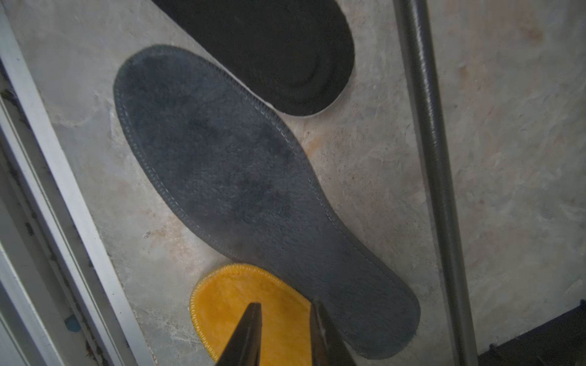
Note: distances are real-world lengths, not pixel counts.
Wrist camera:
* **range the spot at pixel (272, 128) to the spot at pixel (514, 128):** 201 mm
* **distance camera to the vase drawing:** Not in frame
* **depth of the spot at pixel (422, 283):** 174 mm
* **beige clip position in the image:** Beige clip not visible
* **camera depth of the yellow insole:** 137 mm
